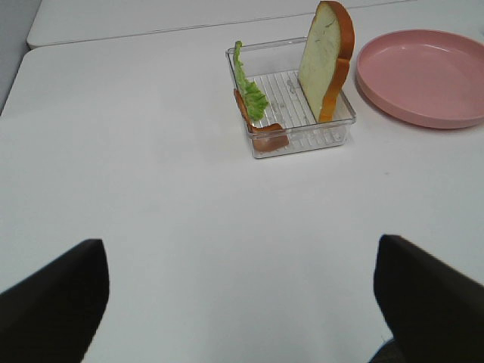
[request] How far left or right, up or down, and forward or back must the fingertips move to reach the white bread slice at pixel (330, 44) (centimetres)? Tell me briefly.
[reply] Go 11.4 cm right, 4.7 cm up and 37.5 cm forward.
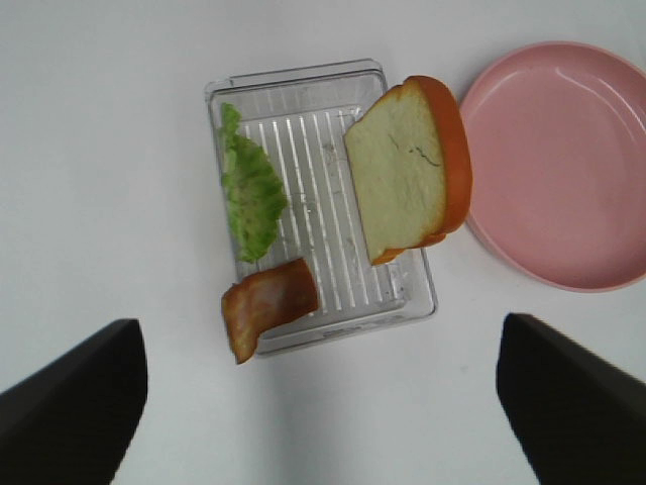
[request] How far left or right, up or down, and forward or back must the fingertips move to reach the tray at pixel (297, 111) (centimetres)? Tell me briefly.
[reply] Go 1.5 cm left, 1.1 cm up and 31.5 cm forward.
